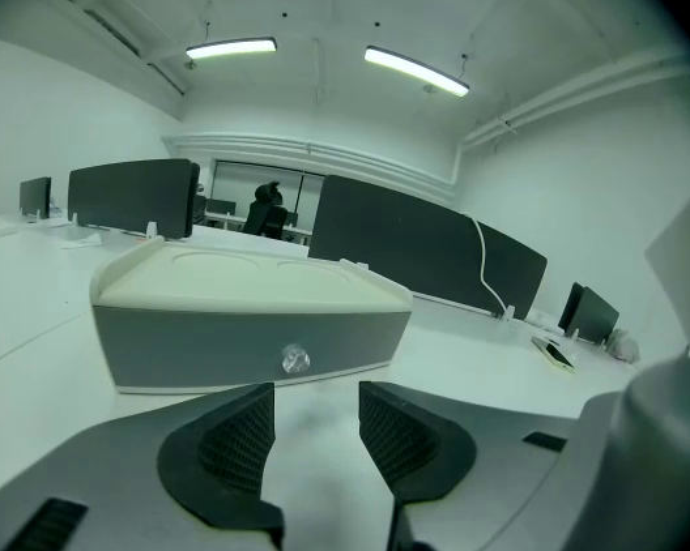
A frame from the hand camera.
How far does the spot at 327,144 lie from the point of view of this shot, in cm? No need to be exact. 266
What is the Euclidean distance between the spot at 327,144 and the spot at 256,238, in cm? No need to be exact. 246
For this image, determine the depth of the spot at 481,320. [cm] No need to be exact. 49
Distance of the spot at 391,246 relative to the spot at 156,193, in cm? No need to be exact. 69
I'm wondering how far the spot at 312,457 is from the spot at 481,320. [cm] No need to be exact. 57
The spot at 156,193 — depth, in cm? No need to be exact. 41
